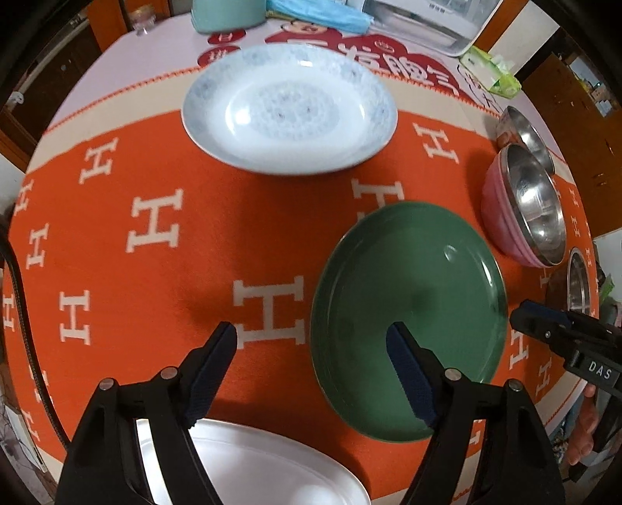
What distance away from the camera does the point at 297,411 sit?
0.138 metres

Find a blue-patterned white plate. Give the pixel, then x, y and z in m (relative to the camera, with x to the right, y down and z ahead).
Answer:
(289, 113), at (-0.017, -0.128, 0.174)

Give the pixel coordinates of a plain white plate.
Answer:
[253, 466]

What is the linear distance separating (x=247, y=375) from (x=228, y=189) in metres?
0.129

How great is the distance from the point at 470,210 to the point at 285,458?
0.850ft

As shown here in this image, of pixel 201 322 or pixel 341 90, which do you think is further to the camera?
pixel 341 90

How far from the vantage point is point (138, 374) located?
125 mm

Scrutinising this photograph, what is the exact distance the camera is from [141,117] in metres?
0.162

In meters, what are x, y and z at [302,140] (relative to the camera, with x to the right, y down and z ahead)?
(-0.006, -0.096, 0.170)

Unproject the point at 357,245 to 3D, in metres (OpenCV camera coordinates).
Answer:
(0.030, -0.011, 0.149)

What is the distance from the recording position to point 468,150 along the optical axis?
212 mm

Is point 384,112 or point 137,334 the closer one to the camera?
point 137,334

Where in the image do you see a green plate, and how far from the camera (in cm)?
(408,310), 15.8 cm

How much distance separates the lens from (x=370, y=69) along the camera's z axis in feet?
0.711

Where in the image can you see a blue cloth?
[319, 15]

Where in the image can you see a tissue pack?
(494,74)

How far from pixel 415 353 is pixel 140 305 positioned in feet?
0.552

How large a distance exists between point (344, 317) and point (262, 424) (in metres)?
0.092

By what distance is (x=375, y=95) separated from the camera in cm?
17.4

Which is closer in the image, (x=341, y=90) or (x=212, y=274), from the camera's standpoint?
(x=212, y=274)

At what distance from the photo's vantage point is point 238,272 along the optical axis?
150mm

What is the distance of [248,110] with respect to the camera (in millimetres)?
169
